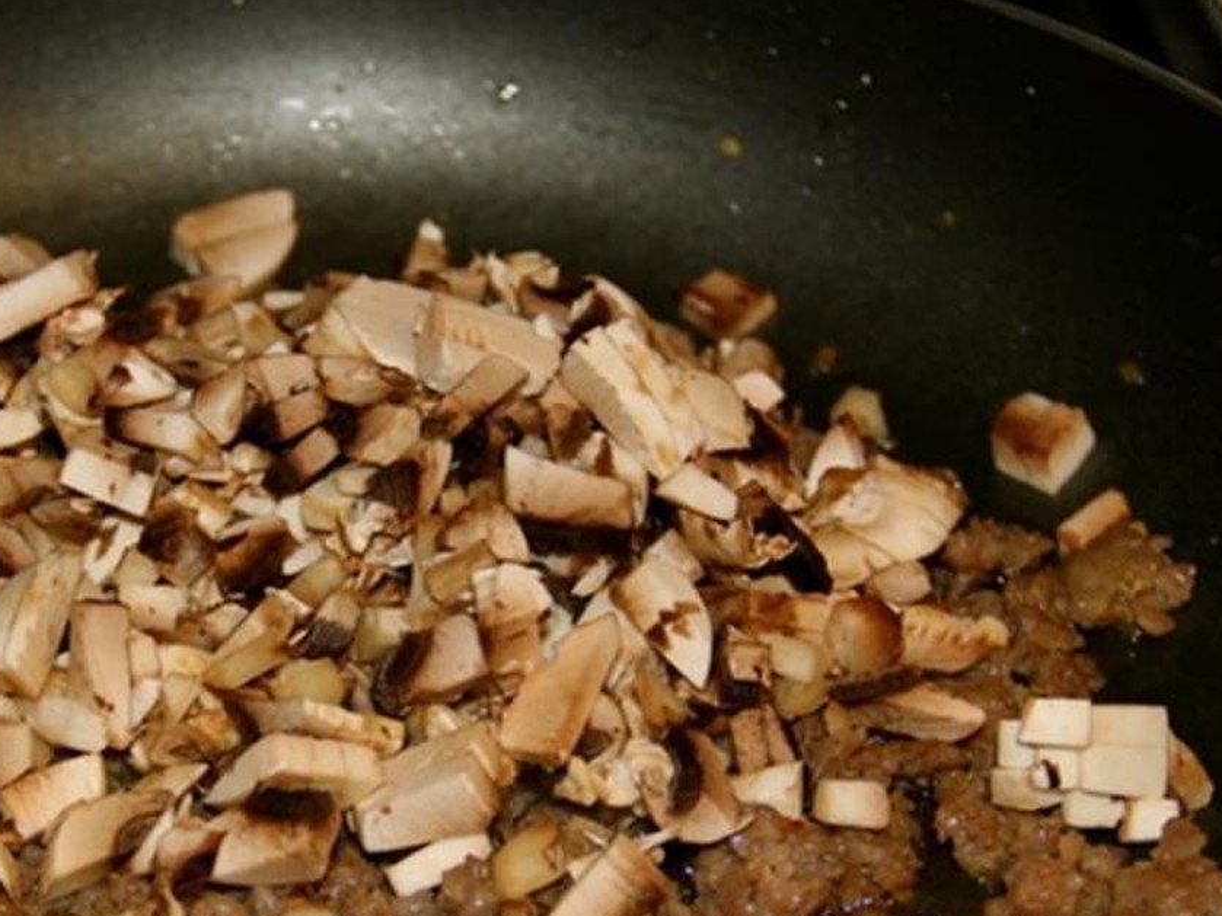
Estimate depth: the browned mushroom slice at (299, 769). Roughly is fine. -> about 0.38 meters
